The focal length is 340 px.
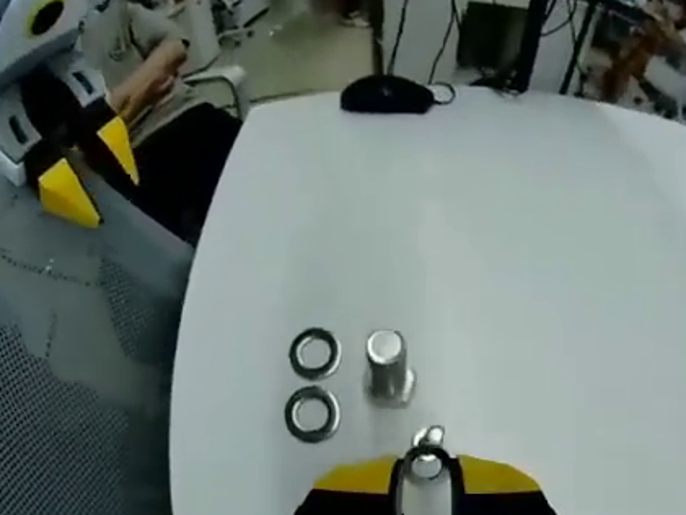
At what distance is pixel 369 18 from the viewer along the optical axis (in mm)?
3508

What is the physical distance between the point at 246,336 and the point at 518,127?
0.38m

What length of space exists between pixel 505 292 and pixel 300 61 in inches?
123.58

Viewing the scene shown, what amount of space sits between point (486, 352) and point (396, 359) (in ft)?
0.32

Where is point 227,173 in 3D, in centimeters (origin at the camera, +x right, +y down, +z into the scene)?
(-13.4, -9.7, 37.3)

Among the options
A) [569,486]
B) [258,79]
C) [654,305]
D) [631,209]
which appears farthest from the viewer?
[258,79]

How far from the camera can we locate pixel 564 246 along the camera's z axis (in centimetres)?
25.6

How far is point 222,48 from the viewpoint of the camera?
3586 mm

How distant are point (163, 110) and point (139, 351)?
81.3 centimetres

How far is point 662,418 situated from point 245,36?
4.95 meters

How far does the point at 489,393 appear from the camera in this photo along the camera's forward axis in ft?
0.64

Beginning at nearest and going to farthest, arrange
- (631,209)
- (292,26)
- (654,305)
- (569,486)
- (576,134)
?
(569,486), (654,305), (631,209), (576,134), (292,26)

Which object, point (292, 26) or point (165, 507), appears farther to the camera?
point (292, 26)

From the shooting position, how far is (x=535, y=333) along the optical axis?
0.21 metres

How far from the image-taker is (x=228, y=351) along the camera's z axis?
0.795 ft

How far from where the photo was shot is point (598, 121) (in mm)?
379

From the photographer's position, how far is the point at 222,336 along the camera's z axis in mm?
250

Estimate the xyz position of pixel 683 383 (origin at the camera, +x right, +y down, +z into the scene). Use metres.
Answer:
(0.273, 0.094, 0.163)

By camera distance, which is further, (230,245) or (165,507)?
(230,245)

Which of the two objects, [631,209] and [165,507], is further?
[631,209]

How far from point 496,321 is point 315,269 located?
0.471ft

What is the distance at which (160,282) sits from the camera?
289mm

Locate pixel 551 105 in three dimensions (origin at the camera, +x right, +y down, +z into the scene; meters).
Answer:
(0.286, -0.237, 0.402)
